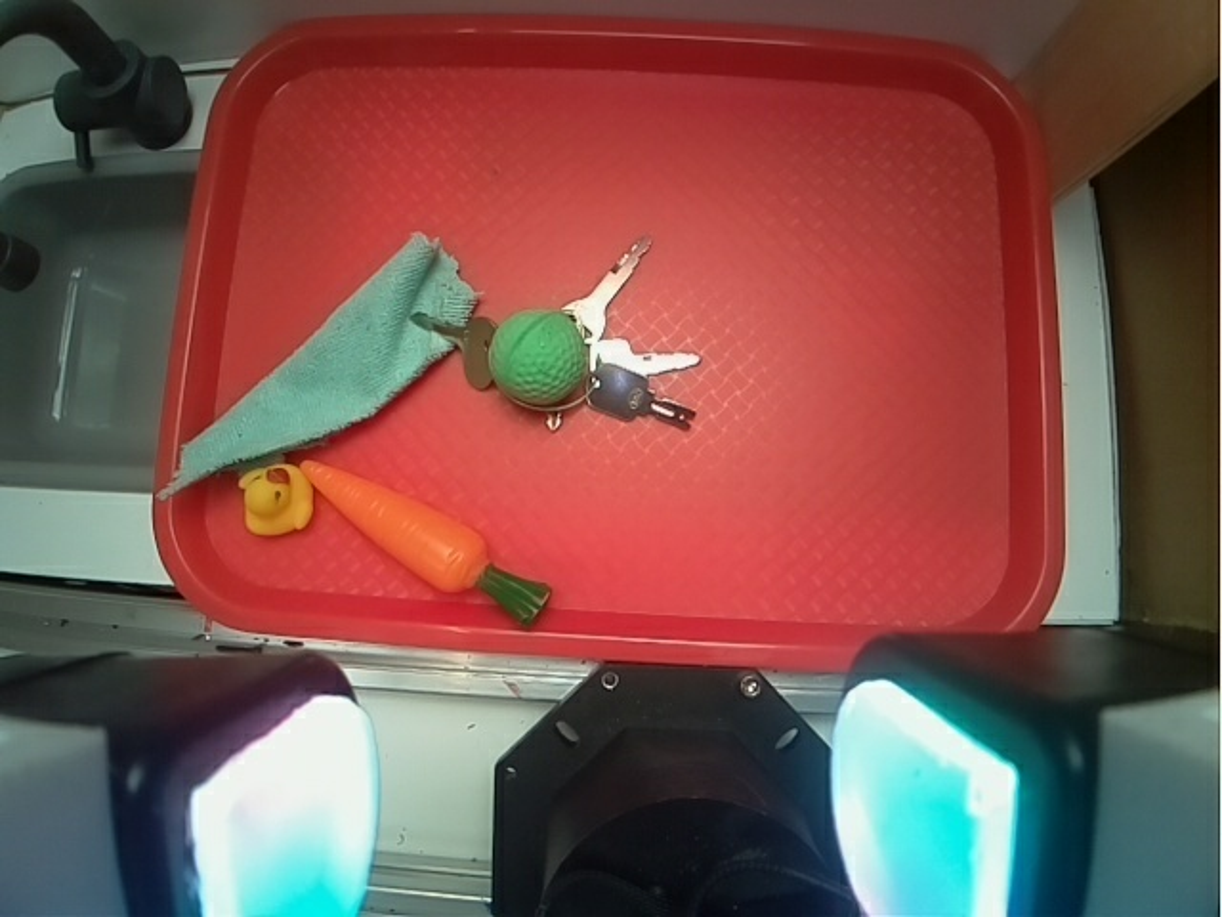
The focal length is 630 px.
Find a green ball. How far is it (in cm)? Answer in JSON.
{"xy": [537, 360], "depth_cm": 26.0}
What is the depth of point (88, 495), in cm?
30.9
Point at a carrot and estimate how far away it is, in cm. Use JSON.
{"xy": [411, 541], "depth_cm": 27.8}
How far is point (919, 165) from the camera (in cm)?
30.4
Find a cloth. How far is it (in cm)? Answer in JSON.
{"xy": [344, 363], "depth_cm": 29.8}
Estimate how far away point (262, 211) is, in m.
0.315
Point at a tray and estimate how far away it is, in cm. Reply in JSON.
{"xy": [842, 553], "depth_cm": 28.7}
